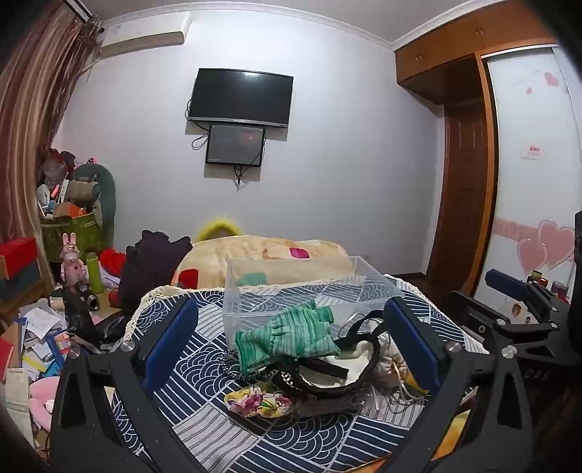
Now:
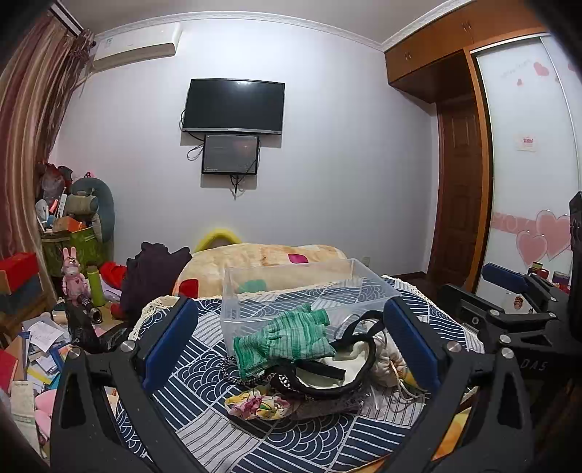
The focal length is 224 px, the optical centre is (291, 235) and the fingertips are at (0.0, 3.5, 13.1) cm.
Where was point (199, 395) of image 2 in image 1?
[197, 389]
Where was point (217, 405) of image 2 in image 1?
[216, 400]
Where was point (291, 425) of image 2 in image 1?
[291, 423]
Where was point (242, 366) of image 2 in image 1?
[244, 362]
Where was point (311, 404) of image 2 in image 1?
[312, 402]
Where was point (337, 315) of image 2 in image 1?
[341, 313]
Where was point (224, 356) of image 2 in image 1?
[225, 350]
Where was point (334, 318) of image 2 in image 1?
[338, 316]
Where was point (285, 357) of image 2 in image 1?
[288, 354]
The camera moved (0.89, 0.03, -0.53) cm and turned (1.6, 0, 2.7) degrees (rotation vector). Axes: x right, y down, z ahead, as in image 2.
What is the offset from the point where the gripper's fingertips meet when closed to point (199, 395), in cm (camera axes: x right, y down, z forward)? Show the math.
Same point in image 1: (197, 389)
Lens distortion: too large to triangulate
Estimated depth ≈ 19.9 cm
Right of the camera ≈ -11.0 cm
Down from the camera ≈ 19.1 cm
From the fingertips = (right, down, depth) − fingertips = (-11.0, 19.1, 19.9) − (0.0, 3.5, 13.1) = (-11.0, 15.6, 6.8) cm
Between the fingers? no
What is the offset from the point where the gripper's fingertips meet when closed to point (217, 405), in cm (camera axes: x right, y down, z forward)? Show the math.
Same point in image 1: (216, 400)
Lens distortion: too large to triangulate
Estimated depth ≈ 19.0 cm
Right of the camera ≈ -8.4 cm
Down from the camera ≈ 19.3 cm
From the fingertips = (right, down, depth) − fingertips = (-8.4, 19.3, 19.0) − (0.0, 3.5, 13.1) = (-8.4, 15.8, 5.9) cm
Between the fingers? no
